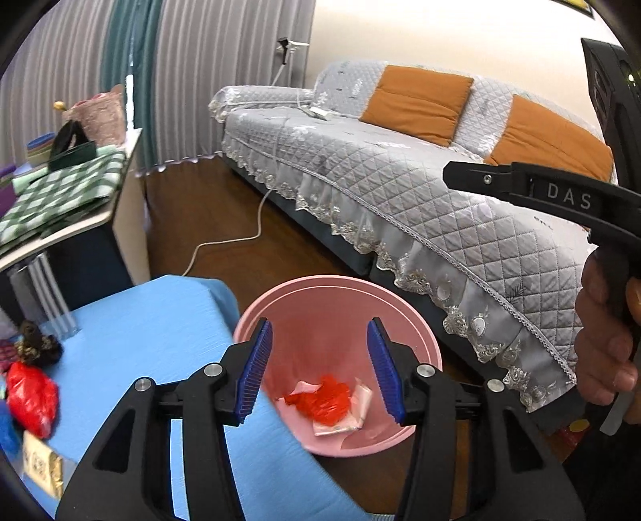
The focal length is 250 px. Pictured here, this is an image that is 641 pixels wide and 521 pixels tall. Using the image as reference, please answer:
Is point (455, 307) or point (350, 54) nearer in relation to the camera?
point (455, 307)

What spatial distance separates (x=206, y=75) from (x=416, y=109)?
5.297ft

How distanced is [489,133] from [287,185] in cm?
88.7

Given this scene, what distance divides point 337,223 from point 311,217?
0.500ft

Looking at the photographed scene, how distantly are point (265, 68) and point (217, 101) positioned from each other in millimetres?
740

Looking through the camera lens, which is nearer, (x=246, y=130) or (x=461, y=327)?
(x=461, y=327)

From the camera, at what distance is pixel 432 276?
19.88 inches

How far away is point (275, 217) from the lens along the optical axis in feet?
3.404

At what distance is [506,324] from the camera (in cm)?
36.3

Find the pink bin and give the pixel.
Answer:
[417,345]

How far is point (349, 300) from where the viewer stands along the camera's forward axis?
0.371m

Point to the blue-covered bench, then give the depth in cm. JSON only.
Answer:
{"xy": [152, 321], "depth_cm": 21.3}

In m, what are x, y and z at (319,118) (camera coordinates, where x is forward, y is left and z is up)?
(1.052, 0.005, 0.688)

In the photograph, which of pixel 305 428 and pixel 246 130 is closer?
pixel 305 428

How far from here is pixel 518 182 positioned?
7.8 cm

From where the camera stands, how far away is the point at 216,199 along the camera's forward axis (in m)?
1.149

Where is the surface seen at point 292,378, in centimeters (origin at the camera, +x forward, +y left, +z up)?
(43.4, 5.4, -22.5)

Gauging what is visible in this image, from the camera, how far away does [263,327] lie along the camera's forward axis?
11.0cm

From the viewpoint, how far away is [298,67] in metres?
1.706

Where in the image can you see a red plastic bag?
(32, 397)
